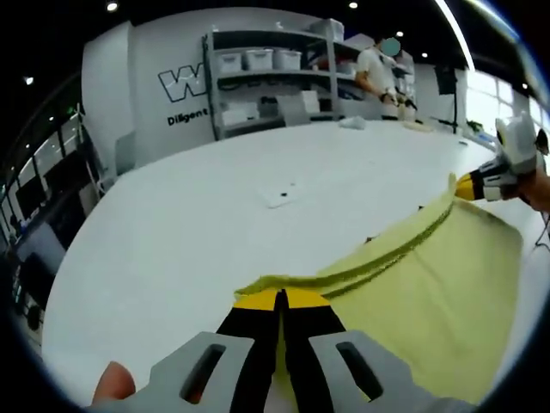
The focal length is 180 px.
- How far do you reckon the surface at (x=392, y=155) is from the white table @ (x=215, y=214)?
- Straight line: 0.447 m.
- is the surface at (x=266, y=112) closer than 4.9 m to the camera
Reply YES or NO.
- YES
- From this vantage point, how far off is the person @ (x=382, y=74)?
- Estimated at 1.038 m.
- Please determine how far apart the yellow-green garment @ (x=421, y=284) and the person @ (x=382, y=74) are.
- roughly 1.666 m
